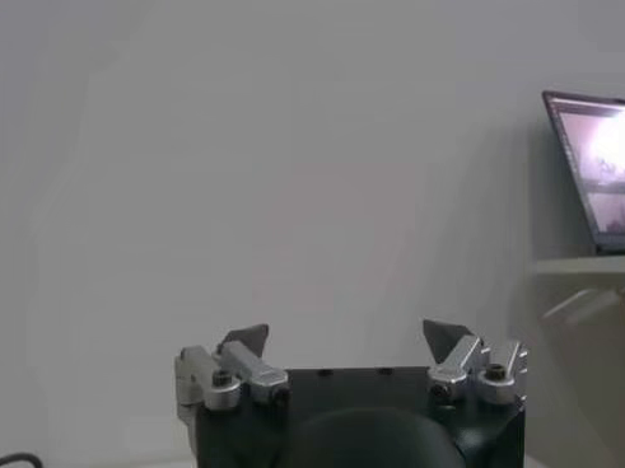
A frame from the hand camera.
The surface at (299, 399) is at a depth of 14.7 centimeters.
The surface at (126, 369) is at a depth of 49.9 centimeters.
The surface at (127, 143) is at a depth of 52.2 centimeters.
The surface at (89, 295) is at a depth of 49.8 centimeters.
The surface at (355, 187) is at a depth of 59.0 centimeters.
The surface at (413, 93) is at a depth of 62.5 centimeters.
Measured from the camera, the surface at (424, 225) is 61.0 centimeters away.
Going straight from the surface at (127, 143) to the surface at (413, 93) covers 40.2 centimeters.
